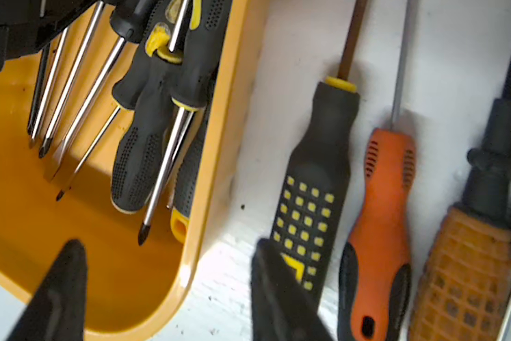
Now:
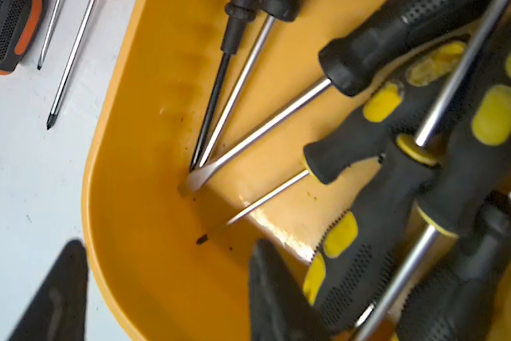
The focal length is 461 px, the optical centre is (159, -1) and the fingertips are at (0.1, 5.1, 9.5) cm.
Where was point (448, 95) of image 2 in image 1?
[183, 12]
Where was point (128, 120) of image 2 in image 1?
out of view
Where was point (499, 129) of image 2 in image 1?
[200, 20]
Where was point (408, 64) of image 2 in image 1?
[166, 8]
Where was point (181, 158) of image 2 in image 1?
[26, 123]
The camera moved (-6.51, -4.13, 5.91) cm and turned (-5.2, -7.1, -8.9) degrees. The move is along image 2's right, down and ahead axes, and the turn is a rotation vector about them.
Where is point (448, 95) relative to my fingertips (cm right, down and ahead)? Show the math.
Same point in image 1: (183, 12)
Lens distortion: small
Without the rotation = (183, 12) rotated by (5.2, 7.1, 8.9) degrees = (242, -22)
Shift in x = 242 - 448 = -206 px
Pixels from centre = 242 - 159 = 83 px
Depth = (focal length * move right - pixels from centre * move ahead) / shift = (461 * (-6.51) - 83 * 5.91) / (-206) = (-3001.11 - 490.53) / (-206) = -3491.64 / (-206) = 16.9 cm
Right of the camera: about 10.6 cm
Down from the camera: about 3.3 cm
Offset = (right, down, depth) - fingertips = (10.6, 3.3, 16.9) - (0.1, 5.1, 9.5) = (10.5, -1.8, 7.4) cm
Would the fingertips close on that exact spot? no
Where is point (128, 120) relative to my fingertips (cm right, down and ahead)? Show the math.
Same point in image 1: out of view, so can't triangulate
Depth by eye: about 21.1 cm
Right of the camera: about -1.4 cm
Down from the camera: about 5.1 cm
Offset = (right, down, depth) - fingertips = (-1.4, 5.1, 21.1) - (0.1, 5.1, 9.5) = (-1.5, 0.0, 11.6) cm
Would the fingertips close on that exact spot? no
